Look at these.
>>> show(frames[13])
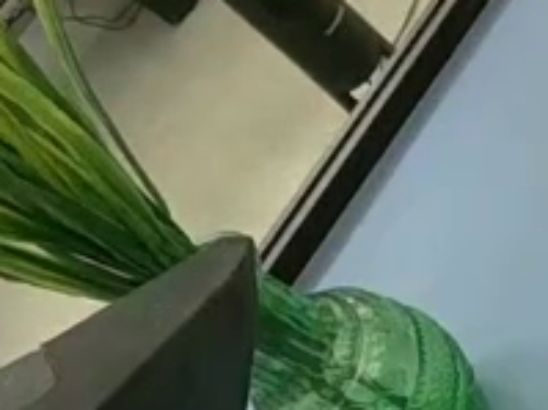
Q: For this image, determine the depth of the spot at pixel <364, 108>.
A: Approx. 48.1cm.
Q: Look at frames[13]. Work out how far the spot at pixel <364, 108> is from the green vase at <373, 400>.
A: Approx. 20.8cm.
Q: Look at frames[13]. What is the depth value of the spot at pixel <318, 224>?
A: Approx. 47.5cm.
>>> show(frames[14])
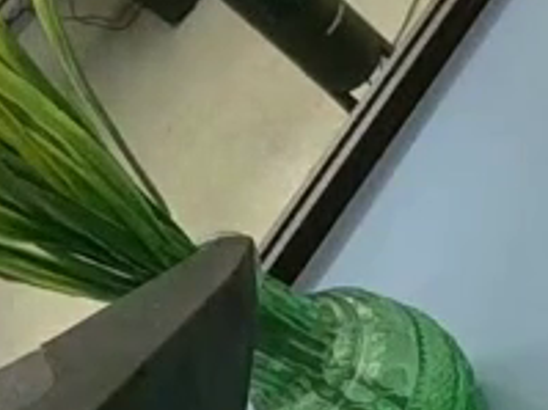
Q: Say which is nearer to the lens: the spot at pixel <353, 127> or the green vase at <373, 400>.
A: The green vase at <373, 400>.
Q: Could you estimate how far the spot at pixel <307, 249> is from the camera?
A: Approx. 47.6cm.
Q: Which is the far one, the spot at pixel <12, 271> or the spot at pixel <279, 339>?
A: The spot at pixel <279, 339>.
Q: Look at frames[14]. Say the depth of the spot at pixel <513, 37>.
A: Approx. 45.0cm.
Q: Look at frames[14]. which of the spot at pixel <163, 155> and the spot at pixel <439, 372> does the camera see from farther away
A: The spot at pixel <163, 155>.
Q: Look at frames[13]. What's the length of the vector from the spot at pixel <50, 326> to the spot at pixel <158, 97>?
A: Approx. 68.9cm.
